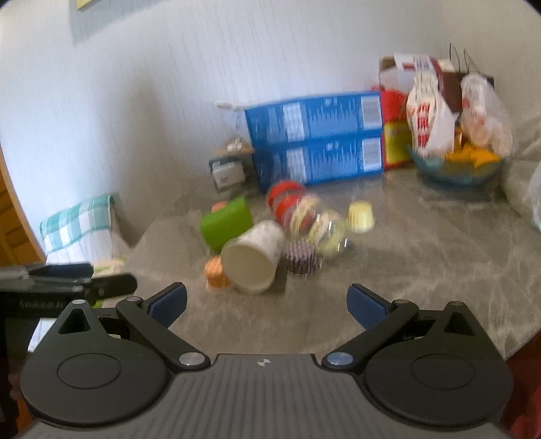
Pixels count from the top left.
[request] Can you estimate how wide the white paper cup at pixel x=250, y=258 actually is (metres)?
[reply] 0.084 metres.
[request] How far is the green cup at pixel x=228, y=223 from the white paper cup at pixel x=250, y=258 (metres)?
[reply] 0.106 metres.
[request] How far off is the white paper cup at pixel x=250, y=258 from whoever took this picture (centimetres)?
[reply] 28.2 centimetres.
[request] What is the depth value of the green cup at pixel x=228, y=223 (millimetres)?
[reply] 372 millimetres.
